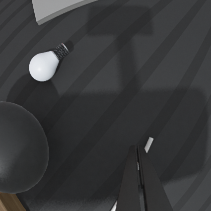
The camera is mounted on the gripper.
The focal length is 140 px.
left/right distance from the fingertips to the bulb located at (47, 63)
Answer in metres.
It's 0.070 metres left.
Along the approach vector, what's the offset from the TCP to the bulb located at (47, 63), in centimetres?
3.1 centimetres forward.
